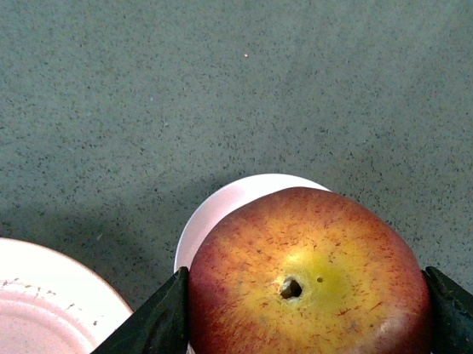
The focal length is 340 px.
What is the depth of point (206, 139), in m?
0.276
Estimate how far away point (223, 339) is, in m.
0.081
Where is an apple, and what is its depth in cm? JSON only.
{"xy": [311, 310], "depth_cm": 8.1}
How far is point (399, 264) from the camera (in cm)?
8.8
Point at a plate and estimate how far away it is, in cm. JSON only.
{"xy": [60, 310], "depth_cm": 20.2}
